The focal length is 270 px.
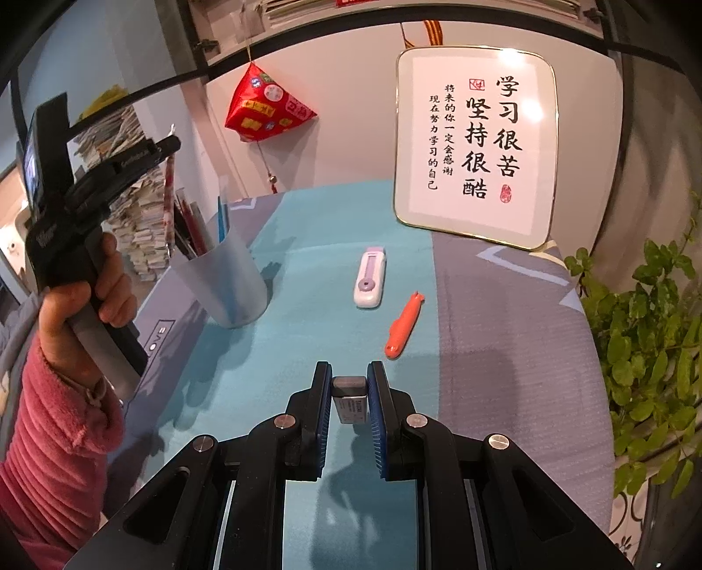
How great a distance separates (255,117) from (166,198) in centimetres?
36.7

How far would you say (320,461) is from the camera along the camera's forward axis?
0.229 feet

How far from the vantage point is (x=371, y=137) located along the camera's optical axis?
1.798ft

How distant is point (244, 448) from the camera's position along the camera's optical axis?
0.06m

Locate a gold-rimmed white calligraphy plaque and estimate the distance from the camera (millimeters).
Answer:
[476, 144], 239 millimeters

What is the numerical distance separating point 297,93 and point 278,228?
1.252 ft

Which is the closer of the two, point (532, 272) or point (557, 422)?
point (557, 422)

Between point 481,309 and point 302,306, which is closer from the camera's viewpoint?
point 481,309

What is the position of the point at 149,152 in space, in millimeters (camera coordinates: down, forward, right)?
(-100, 126, -135)

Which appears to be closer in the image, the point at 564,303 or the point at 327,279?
the point at 564,303

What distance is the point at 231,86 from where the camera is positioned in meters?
0.48

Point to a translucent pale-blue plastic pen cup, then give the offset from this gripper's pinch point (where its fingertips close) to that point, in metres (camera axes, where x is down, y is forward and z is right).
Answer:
(228, 281), offset (-0.053, 0.104, -0.112)

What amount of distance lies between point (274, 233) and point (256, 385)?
0.24 metres

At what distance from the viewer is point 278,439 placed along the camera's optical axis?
0.07 metres

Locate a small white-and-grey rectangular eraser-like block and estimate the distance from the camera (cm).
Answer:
[349,400], 12.1 cm

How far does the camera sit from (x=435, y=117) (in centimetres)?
24.9

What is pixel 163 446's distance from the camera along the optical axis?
0.18 meters

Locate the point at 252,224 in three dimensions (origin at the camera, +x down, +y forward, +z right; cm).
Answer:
(-12.7, 42.3, -16.3)

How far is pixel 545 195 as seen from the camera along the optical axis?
0.22 metres

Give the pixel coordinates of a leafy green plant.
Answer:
(650,333)

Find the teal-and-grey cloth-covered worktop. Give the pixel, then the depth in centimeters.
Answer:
(306,333), 24.7 centimeters
